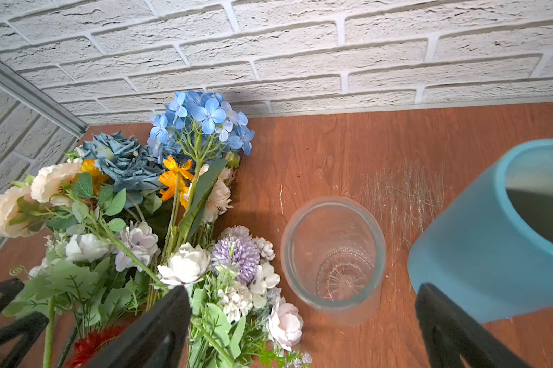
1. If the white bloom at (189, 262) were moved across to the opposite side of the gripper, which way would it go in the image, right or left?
Right
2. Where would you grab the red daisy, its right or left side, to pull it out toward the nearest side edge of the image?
Left
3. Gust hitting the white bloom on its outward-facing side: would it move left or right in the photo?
Right
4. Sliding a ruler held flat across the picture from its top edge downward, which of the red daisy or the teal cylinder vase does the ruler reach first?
The teal cylinder vase
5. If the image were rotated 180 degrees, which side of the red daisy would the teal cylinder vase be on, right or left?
Left
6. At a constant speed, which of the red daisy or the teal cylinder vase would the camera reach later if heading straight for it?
The red daisy
